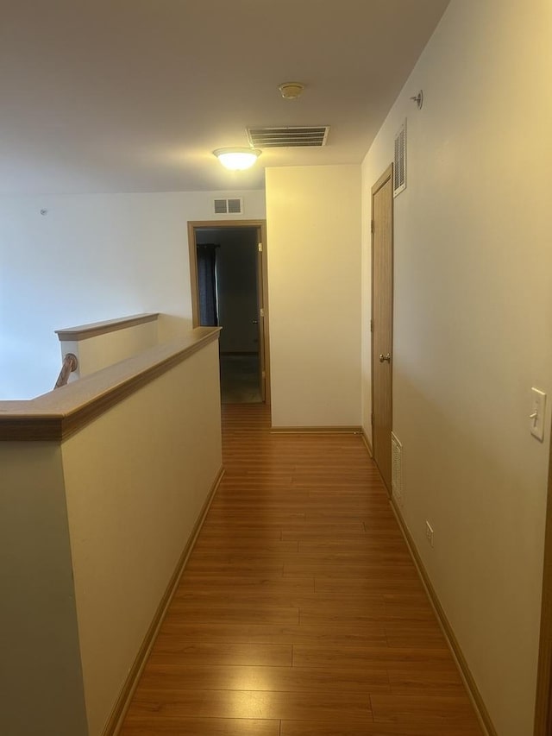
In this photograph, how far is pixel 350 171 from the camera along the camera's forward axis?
4.64 m

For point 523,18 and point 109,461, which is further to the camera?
point 109,461

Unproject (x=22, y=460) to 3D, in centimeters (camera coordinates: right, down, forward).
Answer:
(-64, 23, 134)

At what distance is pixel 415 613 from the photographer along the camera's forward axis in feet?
7.50

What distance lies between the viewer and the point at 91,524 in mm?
1528

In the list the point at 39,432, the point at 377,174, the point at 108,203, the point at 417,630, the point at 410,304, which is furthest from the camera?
the point at 108,203

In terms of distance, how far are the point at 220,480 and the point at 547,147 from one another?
10.4 feet

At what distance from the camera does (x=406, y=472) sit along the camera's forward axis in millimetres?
2947

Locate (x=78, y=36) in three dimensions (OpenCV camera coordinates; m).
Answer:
(-0.81, -1.36, 2.16)

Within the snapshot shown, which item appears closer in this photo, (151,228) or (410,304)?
(410,304)

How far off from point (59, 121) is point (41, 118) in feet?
0.32

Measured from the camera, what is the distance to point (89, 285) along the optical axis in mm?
5953

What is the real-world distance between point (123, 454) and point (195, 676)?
89cm

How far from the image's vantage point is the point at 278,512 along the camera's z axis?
11.0ft

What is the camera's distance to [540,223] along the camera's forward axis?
127 centimetres

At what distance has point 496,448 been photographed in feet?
5.21

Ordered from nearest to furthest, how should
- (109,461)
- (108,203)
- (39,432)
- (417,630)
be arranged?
1. (39,432)
2. (109,461)
3. (417,630)
4. (108,203)

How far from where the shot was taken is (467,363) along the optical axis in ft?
6.04

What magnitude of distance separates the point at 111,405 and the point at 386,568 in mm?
1709

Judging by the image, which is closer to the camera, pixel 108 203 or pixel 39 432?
pixel 39 432

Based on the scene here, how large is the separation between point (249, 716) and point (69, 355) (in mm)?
2902

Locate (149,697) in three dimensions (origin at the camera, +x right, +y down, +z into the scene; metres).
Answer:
(-0.45, 1.16, 1.86)

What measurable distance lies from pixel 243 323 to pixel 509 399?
28.4 feet
